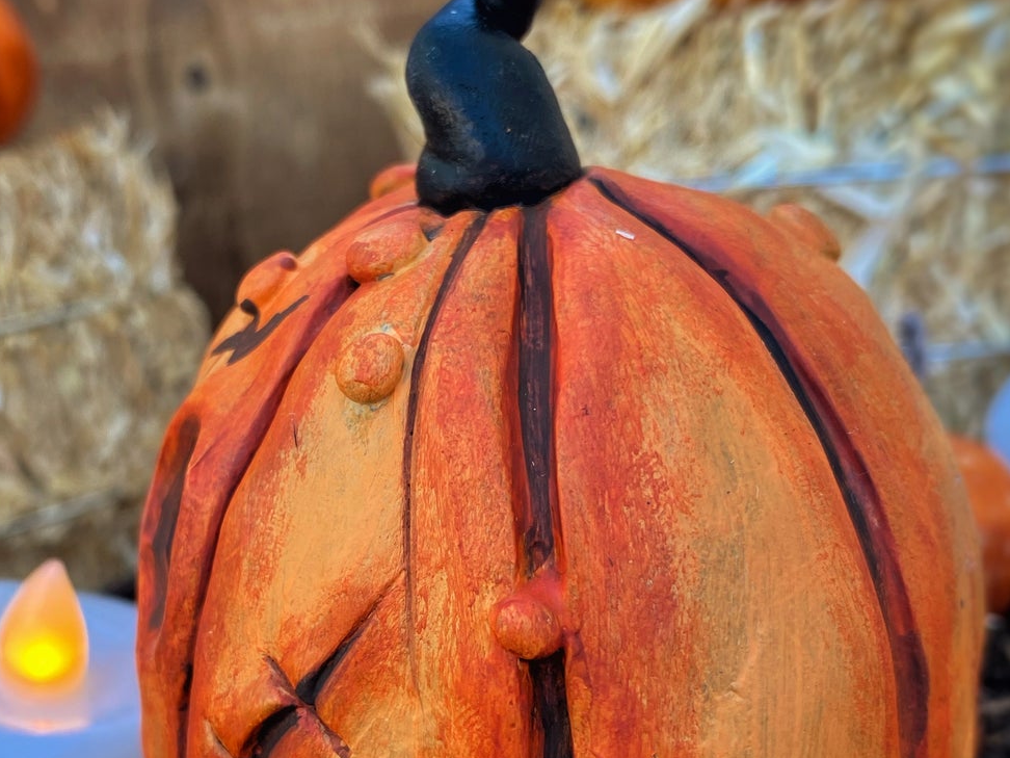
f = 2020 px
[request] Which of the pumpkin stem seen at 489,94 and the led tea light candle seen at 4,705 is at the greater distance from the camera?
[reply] the led tea light candle
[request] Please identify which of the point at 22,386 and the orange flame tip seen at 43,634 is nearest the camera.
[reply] the orange flame tip seen at 43,634
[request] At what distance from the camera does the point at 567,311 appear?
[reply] 18.7 cm
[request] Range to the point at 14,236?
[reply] 35.1 cm
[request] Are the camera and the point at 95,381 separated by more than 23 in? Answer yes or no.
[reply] no
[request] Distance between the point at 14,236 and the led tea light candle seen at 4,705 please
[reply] 11.7 cm
